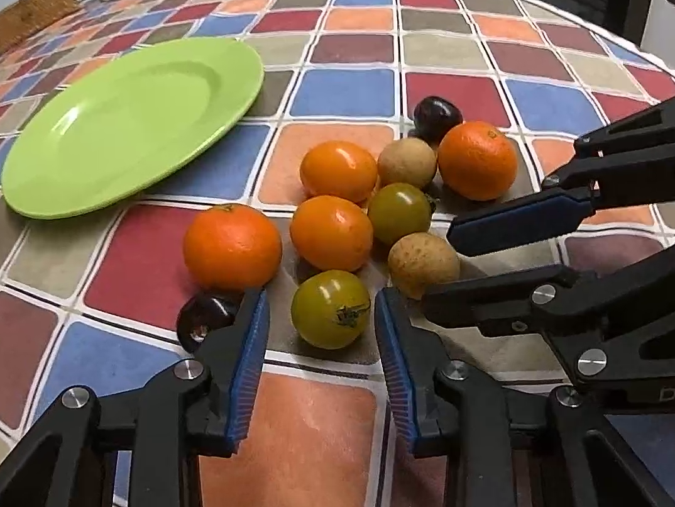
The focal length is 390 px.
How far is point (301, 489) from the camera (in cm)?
10.3
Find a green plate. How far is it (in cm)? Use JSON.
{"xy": [153, 108], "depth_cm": 27.4}
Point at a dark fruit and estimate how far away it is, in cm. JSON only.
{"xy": [435, 114], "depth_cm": 20.4}
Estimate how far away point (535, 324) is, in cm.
8.9
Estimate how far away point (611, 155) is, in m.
0.108
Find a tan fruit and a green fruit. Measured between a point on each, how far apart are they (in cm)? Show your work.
Tan fruit: pixel (421, 259), depth ≈ 13.8 cm
Green fruit: pixel (400, 211), depth ≈ 15.5 cm
Difference across the image ≈ 1.8 cm
Depth difference = 15.5 - 13.8 = 1.7 cm
Distance = √(difference across the image² + depth difference²) = √(1.8² + 1.7²) = 2.5 cm
